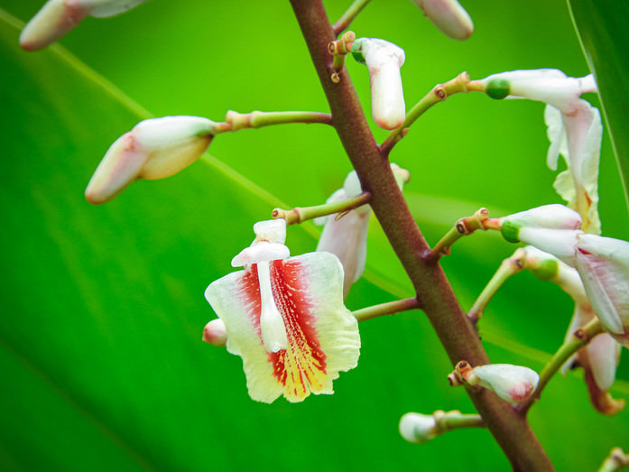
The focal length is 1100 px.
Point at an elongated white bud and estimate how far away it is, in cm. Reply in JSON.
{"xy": [150, 152], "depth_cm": 15.6}
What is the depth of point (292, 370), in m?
0.151
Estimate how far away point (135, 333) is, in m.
0.209
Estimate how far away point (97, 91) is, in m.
0.199
